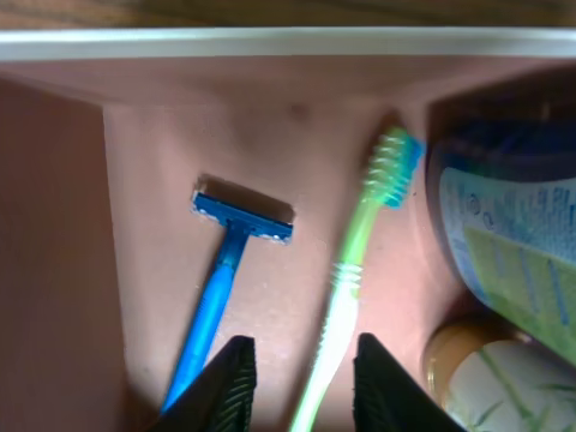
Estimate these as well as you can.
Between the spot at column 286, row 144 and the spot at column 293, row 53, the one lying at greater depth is the spot at column 286, row 144.
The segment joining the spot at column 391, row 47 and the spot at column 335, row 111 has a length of 8.4 centimetres.
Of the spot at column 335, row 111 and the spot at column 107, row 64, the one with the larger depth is the spot at column 335, row 111.
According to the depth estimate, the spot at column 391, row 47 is 7.6 centimetres from the camera.
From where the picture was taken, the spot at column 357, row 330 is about 17.7 centimetres away.
